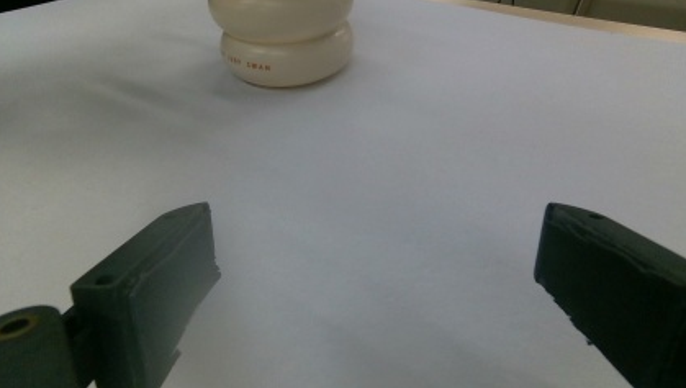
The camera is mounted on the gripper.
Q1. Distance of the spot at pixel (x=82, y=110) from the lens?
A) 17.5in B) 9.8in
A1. B) 9.8in

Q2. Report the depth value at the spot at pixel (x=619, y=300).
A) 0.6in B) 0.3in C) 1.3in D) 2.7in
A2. D) 2.7in

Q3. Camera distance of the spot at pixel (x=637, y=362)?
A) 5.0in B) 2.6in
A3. B) 2.6in

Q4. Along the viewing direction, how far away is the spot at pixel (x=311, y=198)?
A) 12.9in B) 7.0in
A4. B) 7.0in

